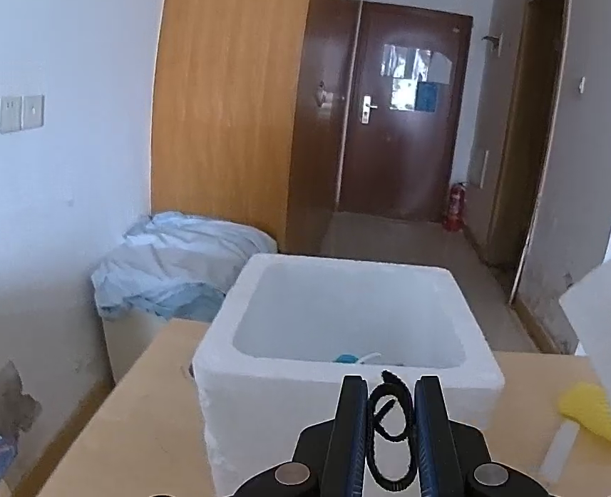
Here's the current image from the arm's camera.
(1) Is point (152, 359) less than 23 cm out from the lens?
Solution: No.
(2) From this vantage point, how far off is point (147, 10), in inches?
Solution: 54.3
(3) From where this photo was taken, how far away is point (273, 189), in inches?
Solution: 64.8
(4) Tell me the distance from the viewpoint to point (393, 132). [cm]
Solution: 385.6
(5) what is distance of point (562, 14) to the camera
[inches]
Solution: 80.1
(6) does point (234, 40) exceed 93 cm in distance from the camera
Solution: Yes.
